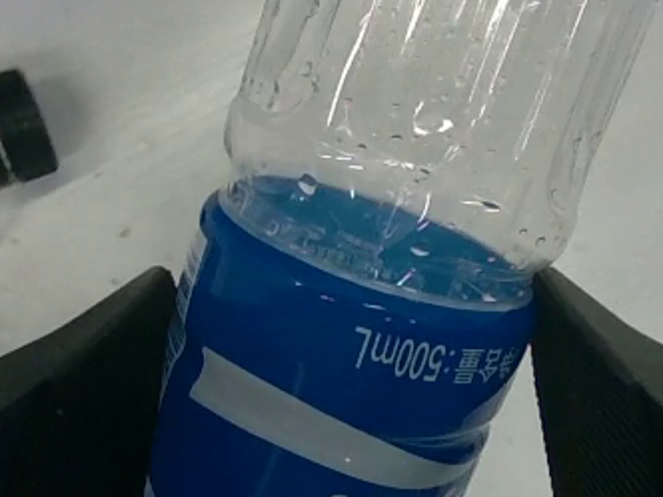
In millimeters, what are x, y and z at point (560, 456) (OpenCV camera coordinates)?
(34, 31, 116)

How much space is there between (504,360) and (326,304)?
33 millimetres

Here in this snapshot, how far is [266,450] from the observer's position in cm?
11.9

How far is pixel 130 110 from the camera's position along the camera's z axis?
243 mm

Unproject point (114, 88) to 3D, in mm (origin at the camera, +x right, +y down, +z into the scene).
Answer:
(-66, -49, 242)

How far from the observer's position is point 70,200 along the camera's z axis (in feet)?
0.799

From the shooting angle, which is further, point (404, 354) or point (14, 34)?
point (14, 34)

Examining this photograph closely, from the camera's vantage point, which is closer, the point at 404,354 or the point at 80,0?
the point at 404,354

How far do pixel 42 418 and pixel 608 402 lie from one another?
6.6cm

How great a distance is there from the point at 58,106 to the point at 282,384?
0.520 feet

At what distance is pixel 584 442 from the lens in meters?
0.101

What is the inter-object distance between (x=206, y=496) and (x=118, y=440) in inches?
0.64

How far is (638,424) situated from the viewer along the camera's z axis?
0.258 ft

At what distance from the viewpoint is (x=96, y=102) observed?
0.793ft

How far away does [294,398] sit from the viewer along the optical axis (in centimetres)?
11.7

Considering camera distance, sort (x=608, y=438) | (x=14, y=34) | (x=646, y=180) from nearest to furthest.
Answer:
(x=608, y=438)
(x=14, y=34)
(x=646, y=180)

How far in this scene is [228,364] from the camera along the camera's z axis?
121 millimetres

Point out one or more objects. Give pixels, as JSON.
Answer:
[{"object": "blue-labelled bottle", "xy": [480, 10]}]
